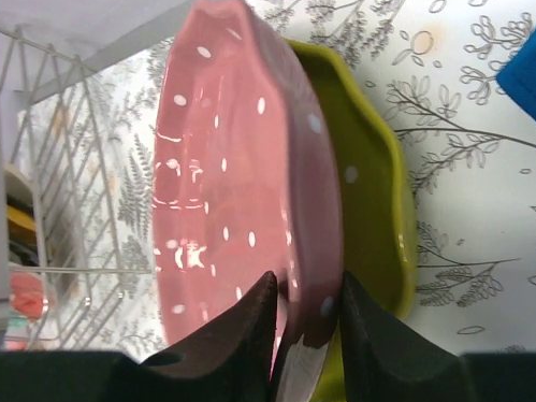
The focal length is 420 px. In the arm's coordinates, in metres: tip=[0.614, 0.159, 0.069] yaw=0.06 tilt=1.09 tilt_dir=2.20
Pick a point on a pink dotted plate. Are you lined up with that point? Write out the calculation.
Pink dotted plate: pixel (245, 204)
Spot straight below the gripper: (371, 269)
Error right in the picture: about -0.053 m
Error up in the picture: about 0.027 m
Picture right, in the arm's axes = (cos(yaw), sin(yaw)) = (cos(0.06), sin(0.06)) = (0.998, 0.060)
Picture up, in the arm's axes = (-sin(yaw), cos(yaw)) = (-0.060, 0.998)
Move = error right * picture right + error up * picture up = -0.053 * (0.998, 0.060) + 0.027 * (-0.060, 0.998) = (-0.055, 0.024) m
New position = tip + move = (0.614, 0.159) + (-0.055, 0.024) = (0.559, 0.183) m
Length of the move = sqrt((-0.055)^2 + 0.024^2) = 0.060 m
Lined up (within 0.02 m)? 0.060 >= 0.02, so no
